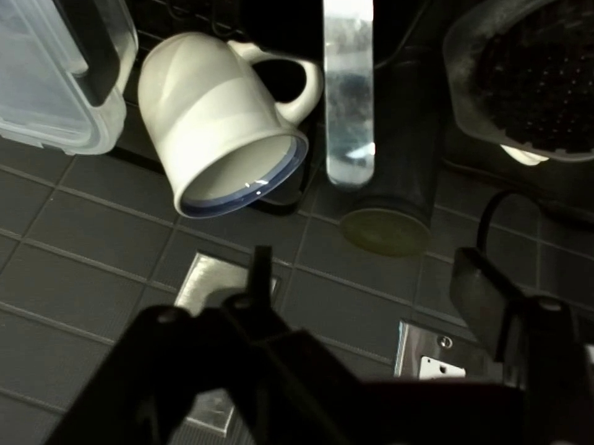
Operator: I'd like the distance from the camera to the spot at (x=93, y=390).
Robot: 0.09 metres.
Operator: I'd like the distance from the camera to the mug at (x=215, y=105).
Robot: 0.25 metres.
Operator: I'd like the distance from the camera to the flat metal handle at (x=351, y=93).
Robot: 0.16 metres.
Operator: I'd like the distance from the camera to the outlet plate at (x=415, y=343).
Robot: 0.35 metres.
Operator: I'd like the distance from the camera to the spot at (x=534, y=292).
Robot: 0.38 metres.
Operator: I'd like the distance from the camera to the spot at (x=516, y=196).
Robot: 0.42 metres.
